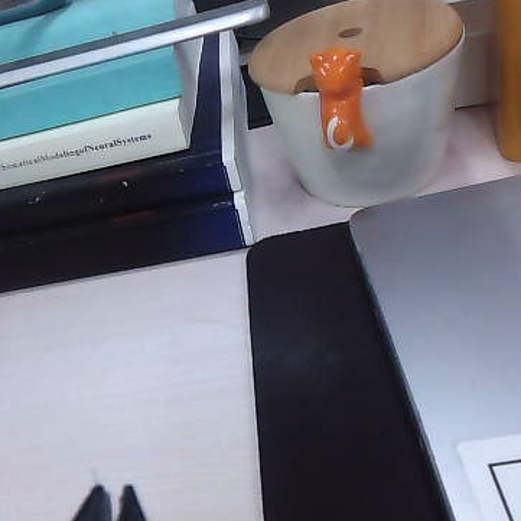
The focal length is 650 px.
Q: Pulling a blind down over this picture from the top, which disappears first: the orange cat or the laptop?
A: the orange cat
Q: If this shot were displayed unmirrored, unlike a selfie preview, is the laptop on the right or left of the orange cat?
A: right
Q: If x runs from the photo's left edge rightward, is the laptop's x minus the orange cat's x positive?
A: yes
